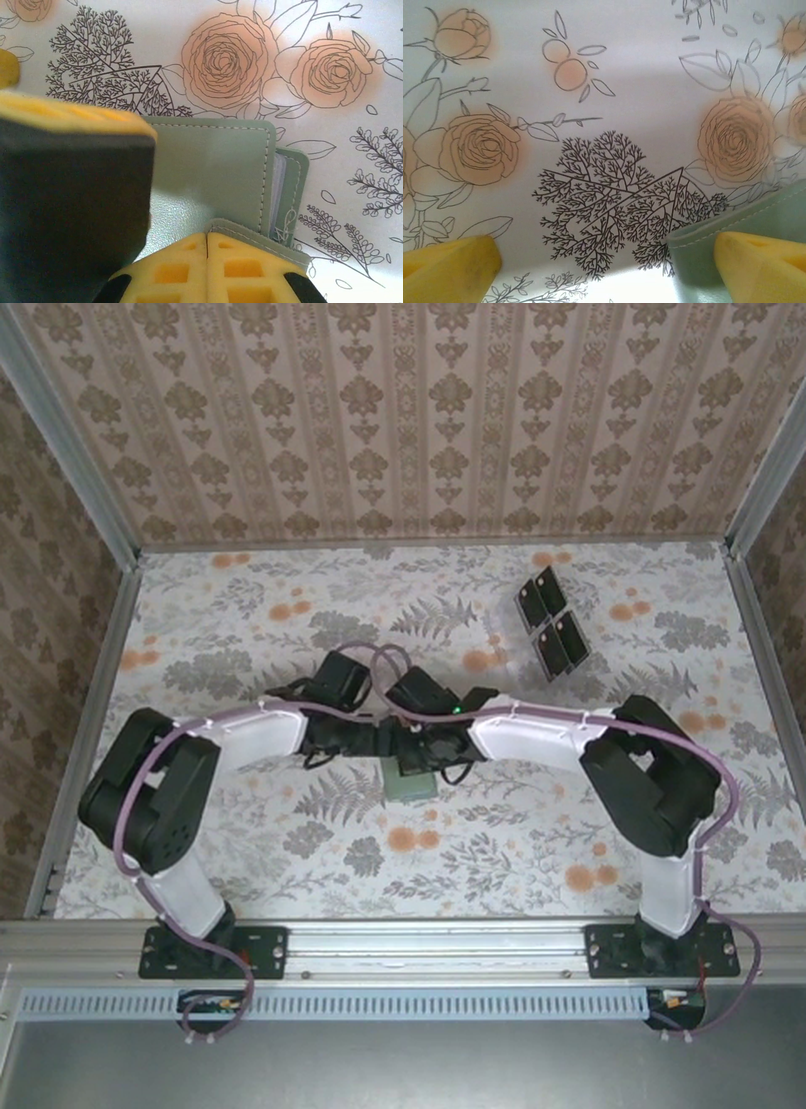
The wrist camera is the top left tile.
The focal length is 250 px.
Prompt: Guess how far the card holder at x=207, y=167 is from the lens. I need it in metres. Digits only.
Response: 0.093

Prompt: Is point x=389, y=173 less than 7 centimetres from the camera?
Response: no

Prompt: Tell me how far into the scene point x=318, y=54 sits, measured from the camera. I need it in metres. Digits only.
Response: 0.094

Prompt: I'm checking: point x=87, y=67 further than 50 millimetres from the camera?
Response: yes

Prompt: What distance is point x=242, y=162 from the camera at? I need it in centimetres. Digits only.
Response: 9.0

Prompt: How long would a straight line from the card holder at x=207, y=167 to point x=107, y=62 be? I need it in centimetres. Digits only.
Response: 7.2

